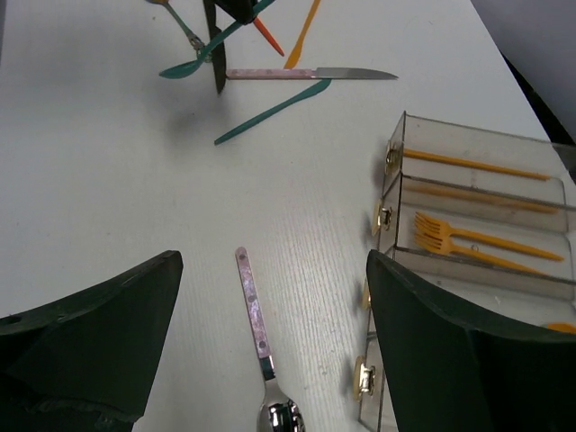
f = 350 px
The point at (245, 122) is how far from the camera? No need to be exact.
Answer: 0.44 m.
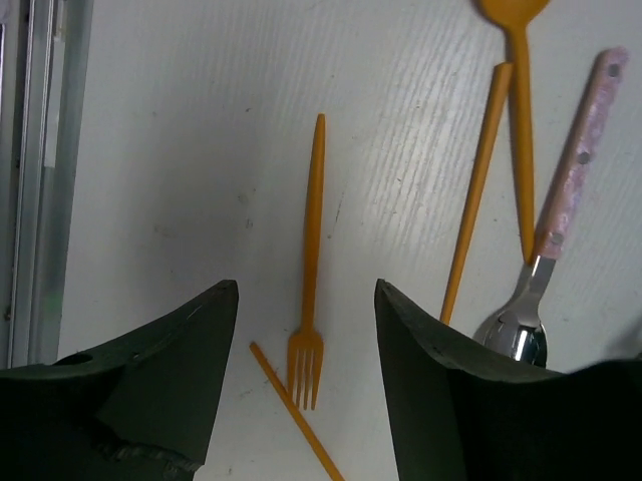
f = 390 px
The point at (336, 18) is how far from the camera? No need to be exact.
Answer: 0.21 m.
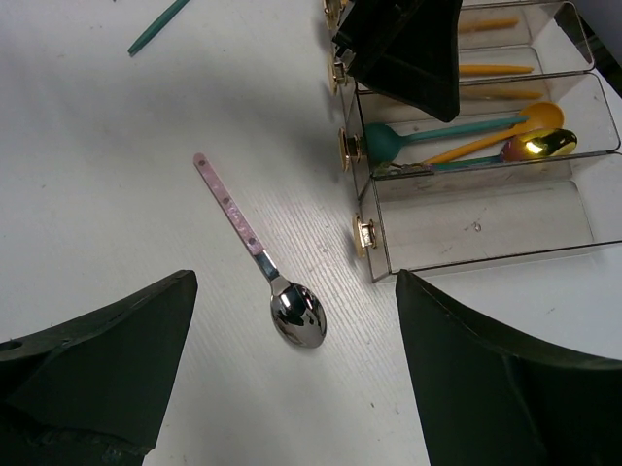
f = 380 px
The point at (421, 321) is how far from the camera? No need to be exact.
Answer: 0.12 m.
